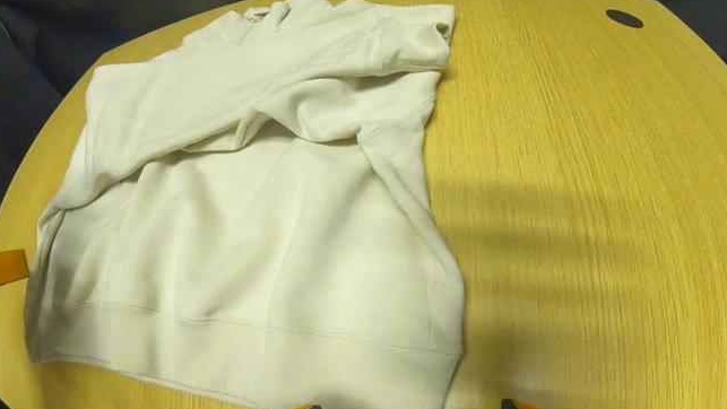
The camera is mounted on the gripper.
Question: Depth to the surface at (288, 345), please. Measure in cm. Use a full sentence.
Answer: The camera depth at the surface at (288, 345) is 18.8 centimeters.

Question: Of the surface at (603, 222) and the surface at (651, 45), which sits deeper in the scene? Use a full sentence.
Answer: Between the surface at (651, 45) and the surface at (603, 222), the one that lies farther from the camera is the surface at (651, 45).

Question: Please compute the straight-line distance between the surface at (352, 207) and the surface at (217, 81). Measure in cm. Use a full sentence.
Answer: The Euclidean distance from the surface at (352, 207) to the surface at (217, 81) measures 25.3 centimeters.

Question: Tell me the distance from the viewpoint to the surface at (386, 382). Measure in cm. Use a full sentence.
Answer: The camera's distance to the surface at (386, 382) comes out to 16.8 centimeters.

Question: please estimate depth for the surface at (352, 207)
Measure in cm. Use a full sentence.
Answer: The camera is separated from the surface at (352, 207) by 22.9 centimeters.

Question: Estimate the distance from the camera to the surface at (217, 81). Measure in cm. Use a full sentence.
Answer: By my estimate, the surface at (217, 81) is 35.5 centimeters from the camera.

Question: Estimate depth: the surface at (466, 211). Measure in cm. Use a full sentence.
Answer: The surface at (466, 211) has a depth from the camera of 22.3 centimeters.

